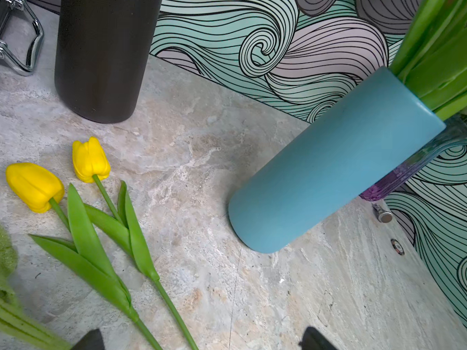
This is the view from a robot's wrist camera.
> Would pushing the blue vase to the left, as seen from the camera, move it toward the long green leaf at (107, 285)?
Yes.
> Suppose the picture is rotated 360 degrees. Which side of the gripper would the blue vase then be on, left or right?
Right.
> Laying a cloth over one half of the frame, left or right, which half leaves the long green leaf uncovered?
Right.
